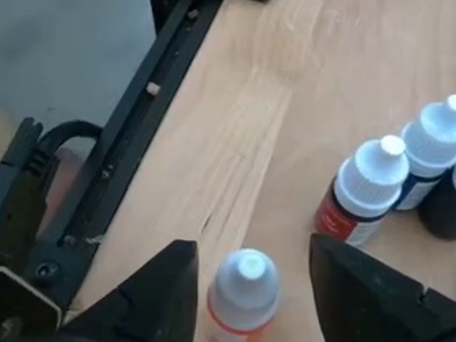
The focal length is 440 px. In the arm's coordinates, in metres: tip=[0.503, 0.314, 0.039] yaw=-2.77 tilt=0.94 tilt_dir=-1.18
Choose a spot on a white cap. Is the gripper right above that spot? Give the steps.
White cap: at (243, 297)
Spot straight below the gripper: (249, 292)
Error right in the picture ≈ -0.004 m
Error up in the picture ≈ -0.015 m
Picture right, in the arm's axes = (cos(yaw), sin(yaw)) = (cos(-2.77), sin(-2.77)) = (-0.932, -0.363)
Picture up, in the arm's axes = (-sin(yaw), cos(yaw)) = (0.363, -0.932)
Move = error right × picture right + error up × picture up = -0.004 × (-0.932, -0.363) + (-0.015) × (0.363, -0.932) = (-0.002, 0.015) m
New position = tip + move = (0.503, 0.314) + (-0.002, 0.015) = (0.501, 0.329) m
Distance to move = √((-0.002)² + 0.015²) = 0.015 m
Lined up (within 0.02 m)? 0.015 < 0.02, so yes
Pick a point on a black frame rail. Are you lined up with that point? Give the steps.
Black frame rail: at (170, 65)
Spot straight below the gripper: (249, 292)
Error right in the picture ≈ -0.030 m
Error up in the picture ≈ 0.096 m
Picture right, in the arm's axes = (cos(yaw), sin(yaw)) = (cos(-2.77), sin(-2.77)) = (-0.932, -0.363)
Picture up, in the arm's axes = (-sin(yaw), cos(yaw)) = (0.363, -0.932)
Move = error right × picture right + error up × picture up = -0.030 × (-0.932, -0.363) + 0.096 × (0.363, -0.932) = (0.063, -0.079) m
New position = tip + move = (0.503, 0.314) + (0.063, -0.079) = (0.566, 0.235) m
Distance to move = √(0.063² + (-0.079)²) = 0.101 m
Lined up (within 0.02 m)? 0.101 ≥ 0.02, so no
